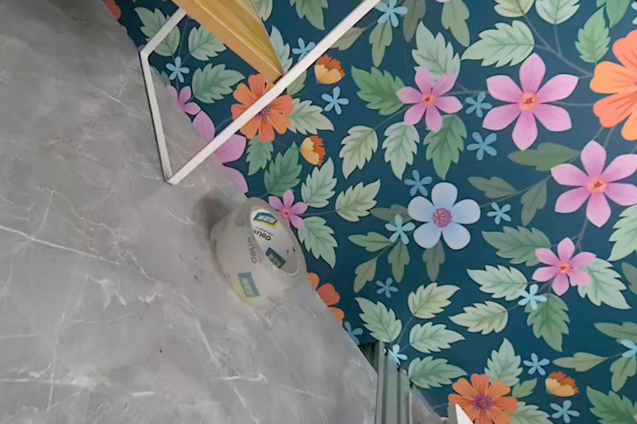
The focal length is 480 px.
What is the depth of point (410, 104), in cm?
60.8
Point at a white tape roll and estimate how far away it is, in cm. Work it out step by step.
Position in the image: (259, 255)
Edges: (230, 213), (285, 292)
Apparent size = √((285 − 230)² + (292 − 213)²) = 96 px
Real size ≈ 9.4 cm
Depth = focal length × real size ÷ apparent size = 480 × 9.4 ÷ 96 = 47.0 cm
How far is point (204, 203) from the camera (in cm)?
53.6
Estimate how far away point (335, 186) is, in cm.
66.7
